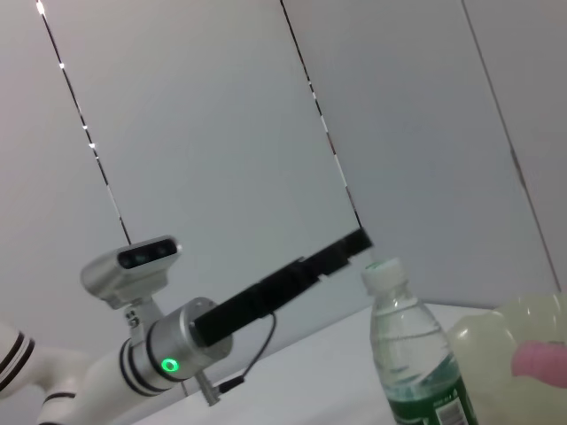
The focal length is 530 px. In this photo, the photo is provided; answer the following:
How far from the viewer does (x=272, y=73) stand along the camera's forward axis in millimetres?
980

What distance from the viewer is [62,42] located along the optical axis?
87.0 centimetres

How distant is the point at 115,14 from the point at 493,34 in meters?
0.61

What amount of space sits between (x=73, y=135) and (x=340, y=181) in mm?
471

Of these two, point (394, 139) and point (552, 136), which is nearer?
point (552, 136)

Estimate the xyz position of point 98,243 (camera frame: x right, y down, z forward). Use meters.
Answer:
(-0.308, 0.049, 0.872)

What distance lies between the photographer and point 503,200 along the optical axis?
68.9 centimetres

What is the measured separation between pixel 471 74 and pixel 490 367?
0.35 metres

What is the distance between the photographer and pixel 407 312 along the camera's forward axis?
0.38 metres

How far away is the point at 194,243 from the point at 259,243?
0.12 meters

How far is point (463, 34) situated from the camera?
2.131 feet

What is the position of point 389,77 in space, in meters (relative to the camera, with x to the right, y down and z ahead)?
(0.147, -0.202, 0.795)

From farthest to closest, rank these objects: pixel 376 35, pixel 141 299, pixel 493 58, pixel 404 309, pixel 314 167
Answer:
1. pixel 314 167
2. pixel 376 35
3. pixel 493 58
4. pixel 141 299
5. pixel 404 309

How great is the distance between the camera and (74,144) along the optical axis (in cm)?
86.8

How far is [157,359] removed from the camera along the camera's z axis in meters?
0.45

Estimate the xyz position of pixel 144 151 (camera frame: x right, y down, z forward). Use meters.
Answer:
(-0.242, -0.104, 0.901)

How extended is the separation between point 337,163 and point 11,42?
0.58 m

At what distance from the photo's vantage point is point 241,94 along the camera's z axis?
37.77 inches

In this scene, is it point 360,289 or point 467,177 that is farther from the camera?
point 360,289

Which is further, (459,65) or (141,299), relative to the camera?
(459,65)

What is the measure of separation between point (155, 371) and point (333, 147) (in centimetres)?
64.0

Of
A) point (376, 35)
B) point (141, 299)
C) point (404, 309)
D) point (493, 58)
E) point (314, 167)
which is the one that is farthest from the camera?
point (314, 167)

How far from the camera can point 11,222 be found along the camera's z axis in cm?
83.2
